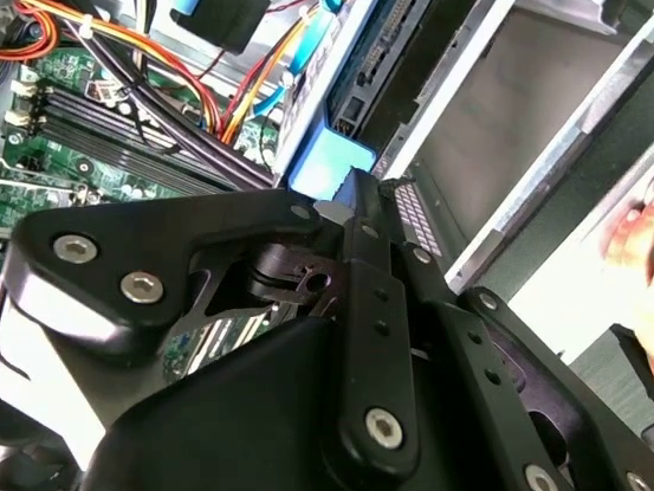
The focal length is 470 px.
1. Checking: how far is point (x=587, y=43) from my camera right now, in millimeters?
about 184mm
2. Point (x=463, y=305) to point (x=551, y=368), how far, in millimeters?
about 24mm
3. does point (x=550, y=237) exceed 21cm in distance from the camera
nope
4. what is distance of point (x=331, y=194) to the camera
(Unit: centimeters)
about 17.4cm
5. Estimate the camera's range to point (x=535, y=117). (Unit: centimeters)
about 20.6cm
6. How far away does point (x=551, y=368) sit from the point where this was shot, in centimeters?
about 10.1cm
